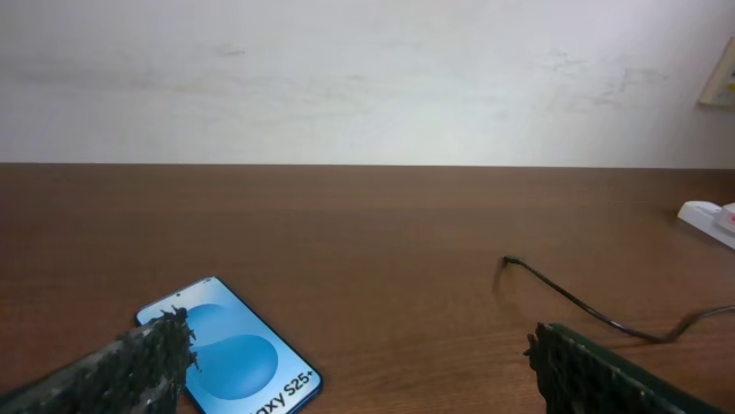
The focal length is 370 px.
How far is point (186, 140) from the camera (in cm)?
57.2
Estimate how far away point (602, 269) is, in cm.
44.7
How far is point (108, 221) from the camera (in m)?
0.437
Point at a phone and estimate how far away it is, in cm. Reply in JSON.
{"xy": [254, 378], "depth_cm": 27.1}
